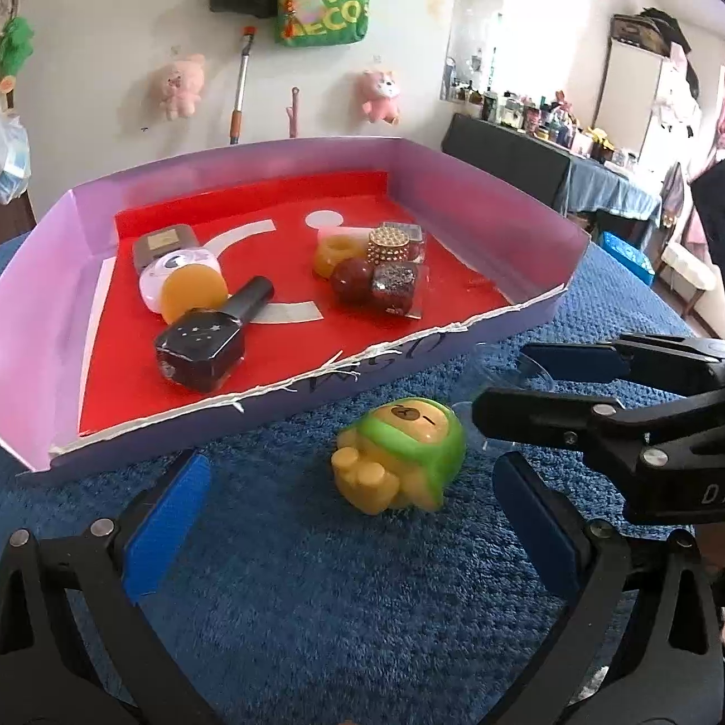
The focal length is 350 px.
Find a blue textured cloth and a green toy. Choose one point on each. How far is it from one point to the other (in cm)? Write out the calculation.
Blue textured cloth: pixel (298, 608), depth: about 9.2 cm
Green toy: pixel (401, 454), depth: about 10.2 cm
Gap in the image plane: about 6.3 cm
Depth gap = 10.2 - 9.2 = 1.0 cm
Distance = sqrt(gap in the image plane^2 + depth gap^2) = sqrt(6.3^2 + 1.0^2) = 6.4 cm
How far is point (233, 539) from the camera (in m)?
0.107
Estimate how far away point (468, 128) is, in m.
1.200
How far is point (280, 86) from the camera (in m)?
0.946
